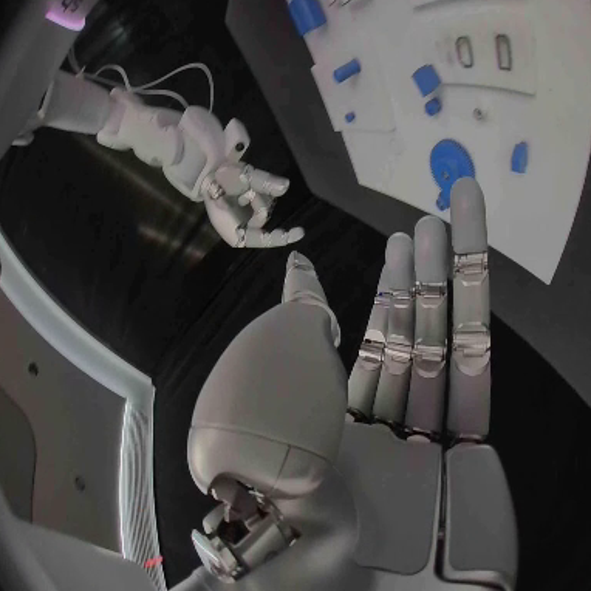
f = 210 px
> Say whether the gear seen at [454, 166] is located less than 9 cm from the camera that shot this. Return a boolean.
False
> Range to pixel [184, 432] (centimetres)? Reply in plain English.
Along the camera's viewing axis, pixel [184, 432] is 100.8 cm out.
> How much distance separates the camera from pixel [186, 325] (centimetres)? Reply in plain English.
Measured from the camera, pixel [186, 325] is 146.7 cm away.
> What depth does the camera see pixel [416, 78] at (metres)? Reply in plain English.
Looking through the camera, pixel [416, 78] is about 0.130 m away.
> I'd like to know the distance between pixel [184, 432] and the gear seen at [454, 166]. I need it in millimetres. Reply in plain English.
Straight-line distance, pixel [184, 432] to the gear seen at [454, 166]: 1382 mm.
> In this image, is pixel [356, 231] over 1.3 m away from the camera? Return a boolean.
False
